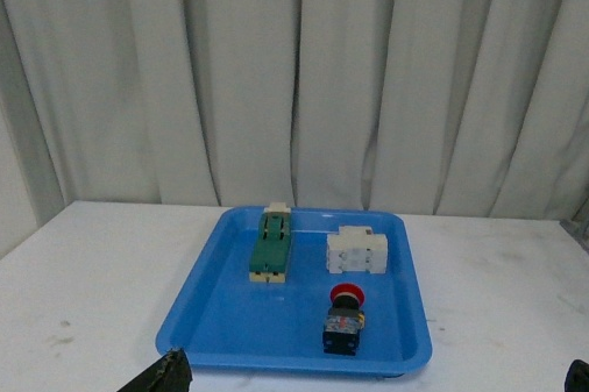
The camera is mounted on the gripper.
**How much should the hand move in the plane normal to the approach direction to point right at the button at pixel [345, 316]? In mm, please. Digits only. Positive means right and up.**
[9, -219]

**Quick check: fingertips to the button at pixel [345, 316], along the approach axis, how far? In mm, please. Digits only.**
302

